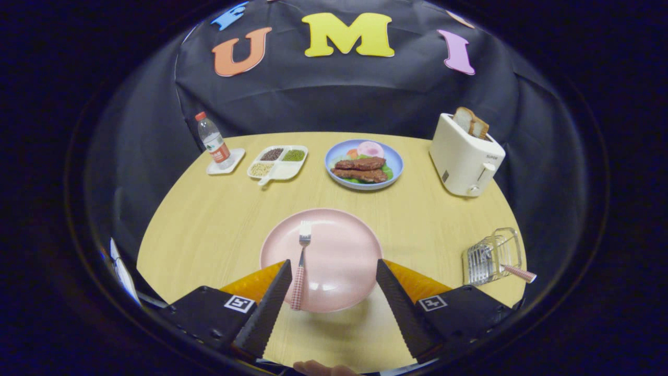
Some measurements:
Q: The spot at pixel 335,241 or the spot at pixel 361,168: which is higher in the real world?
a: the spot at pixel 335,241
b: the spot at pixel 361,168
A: b
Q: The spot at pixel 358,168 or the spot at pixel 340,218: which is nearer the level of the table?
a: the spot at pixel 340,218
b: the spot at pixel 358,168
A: a
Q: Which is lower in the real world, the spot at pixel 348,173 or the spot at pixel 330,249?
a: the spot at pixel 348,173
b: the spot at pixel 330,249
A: b
